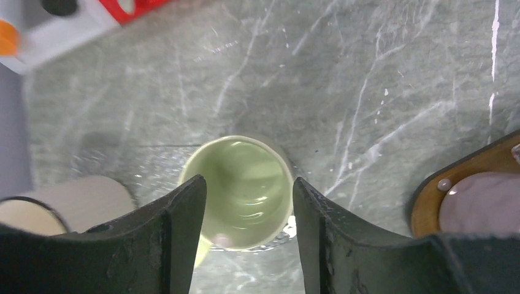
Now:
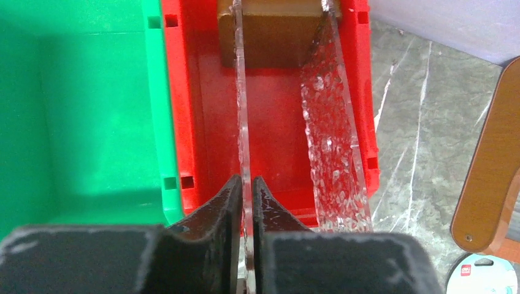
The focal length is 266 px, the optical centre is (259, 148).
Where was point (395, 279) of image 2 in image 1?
on the gripper
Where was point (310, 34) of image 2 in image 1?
out of view
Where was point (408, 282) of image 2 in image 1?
on the gripper
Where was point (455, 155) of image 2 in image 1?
out of view
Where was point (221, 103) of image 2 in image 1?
out of view
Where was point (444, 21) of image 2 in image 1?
out of view
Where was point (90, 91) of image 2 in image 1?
out of view
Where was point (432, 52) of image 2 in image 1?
out of view
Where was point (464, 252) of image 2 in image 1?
out of view
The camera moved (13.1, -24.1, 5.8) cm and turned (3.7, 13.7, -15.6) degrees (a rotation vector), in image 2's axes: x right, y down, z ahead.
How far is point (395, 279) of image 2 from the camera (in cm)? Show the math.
In image 1: it moves with the camera, so can't triangulate
Depth ≈ 3.0 cm
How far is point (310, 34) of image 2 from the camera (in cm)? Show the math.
In image 1: out of view, so can't triangulate
Depth ≈ 17.4 cm
